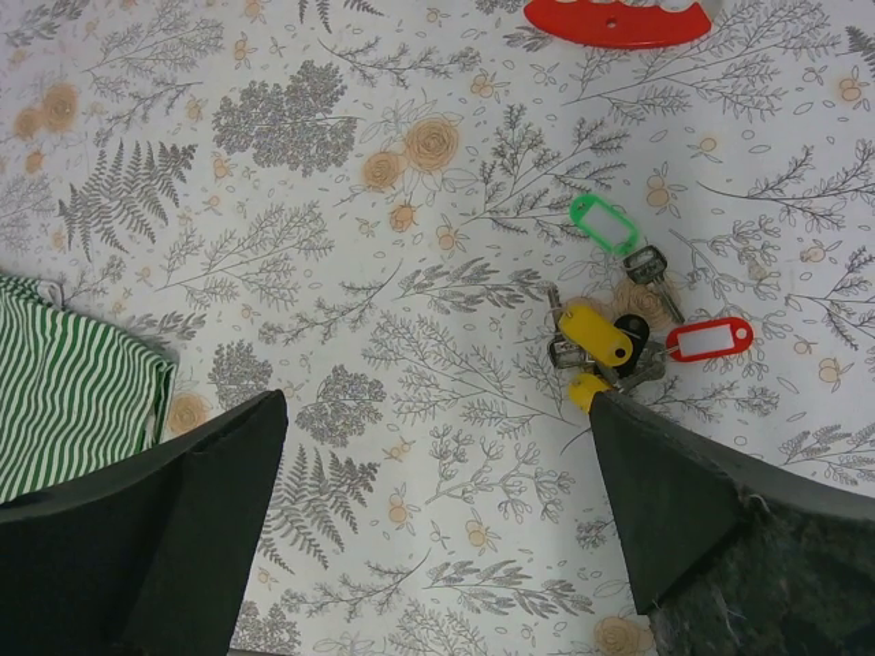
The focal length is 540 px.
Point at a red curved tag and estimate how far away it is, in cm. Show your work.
Location: (615, 23)
Endpoints: (530, 21), (709, 27)
Span in the image = √((709 − 530)² + (27 − 21)²) = 179 px
Physical span ≈ 11.1 cm
Distance = focal length × physical span / span in the image = 540 × 11.1 / 179 = 33.5 cm
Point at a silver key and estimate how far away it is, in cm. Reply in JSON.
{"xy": [645, 267], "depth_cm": 33.2}
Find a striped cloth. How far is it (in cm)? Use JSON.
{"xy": [86, 390], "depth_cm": 45.1}
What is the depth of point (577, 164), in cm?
34.8
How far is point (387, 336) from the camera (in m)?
0.383
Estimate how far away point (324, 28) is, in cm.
40.6
